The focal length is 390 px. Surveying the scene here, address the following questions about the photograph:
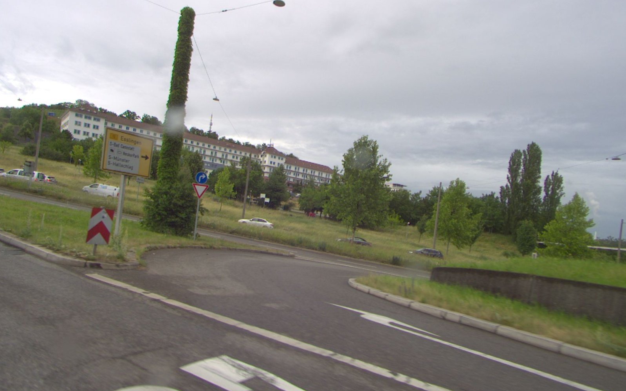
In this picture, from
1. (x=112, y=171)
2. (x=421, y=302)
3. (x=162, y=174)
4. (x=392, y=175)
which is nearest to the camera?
(x=421, y=302)

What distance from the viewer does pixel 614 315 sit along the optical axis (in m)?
7.70

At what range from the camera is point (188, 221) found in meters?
19.9

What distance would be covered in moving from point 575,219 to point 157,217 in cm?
6424

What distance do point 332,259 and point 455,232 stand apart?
1392 inches

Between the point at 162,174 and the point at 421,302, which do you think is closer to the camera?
the point at 421,302

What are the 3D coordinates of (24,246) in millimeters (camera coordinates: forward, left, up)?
(7799, 6104, -1032)

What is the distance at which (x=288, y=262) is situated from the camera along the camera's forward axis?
18.7 m

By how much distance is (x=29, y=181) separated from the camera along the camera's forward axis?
35.4m

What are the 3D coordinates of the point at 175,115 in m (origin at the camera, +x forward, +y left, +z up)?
(20.53, 7.40, 4.14)

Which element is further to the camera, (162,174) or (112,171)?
(162,174)

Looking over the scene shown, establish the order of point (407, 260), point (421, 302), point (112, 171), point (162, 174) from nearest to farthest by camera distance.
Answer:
point (421, 302)
point (112, 171)
point (162, 174)
point (407, 260)

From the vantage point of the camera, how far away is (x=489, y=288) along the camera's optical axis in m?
10.2

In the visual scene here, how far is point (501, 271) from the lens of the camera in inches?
391

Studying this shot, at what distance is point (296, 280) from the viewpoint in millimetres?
11012

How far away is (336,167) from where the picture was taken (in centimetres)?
3758

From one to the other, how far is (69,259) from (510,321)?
855cm

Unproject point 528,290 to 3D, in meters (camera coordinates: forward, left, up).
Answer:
(9.16, -4.96, -2.13)

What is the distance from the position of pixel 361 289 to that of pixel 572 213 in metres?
63.1

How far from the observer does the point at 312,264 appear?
21.1 metres

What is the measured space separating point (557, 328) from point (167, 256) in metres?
10.1

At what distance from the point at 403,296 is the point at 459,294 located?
139 centimetres

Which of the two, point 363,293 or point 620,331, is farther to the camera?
point 363,293
